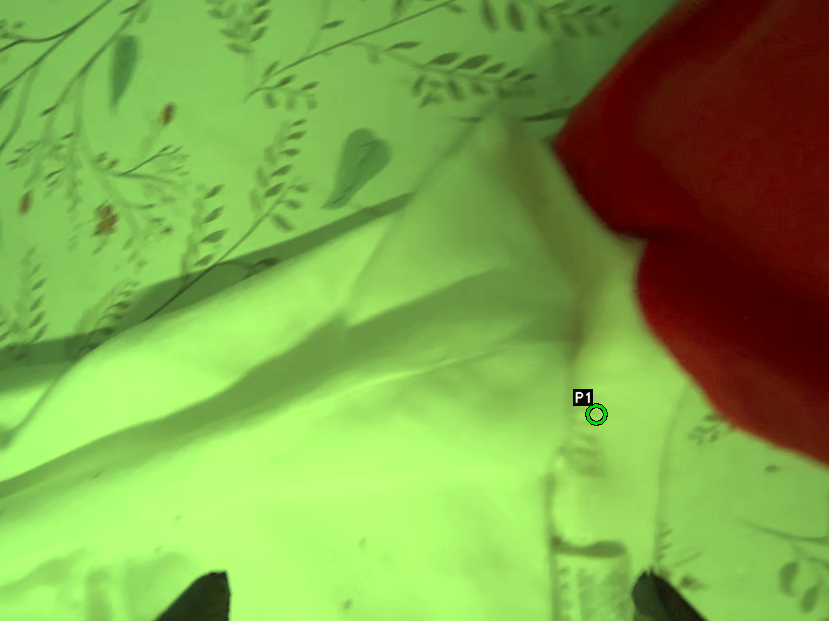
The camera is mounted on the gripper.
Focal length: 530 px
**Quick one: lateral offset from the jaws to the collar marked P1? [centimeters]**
right by 5.3 cm

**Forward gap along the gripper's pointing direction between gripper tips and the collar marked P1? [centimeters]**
7.3 cm

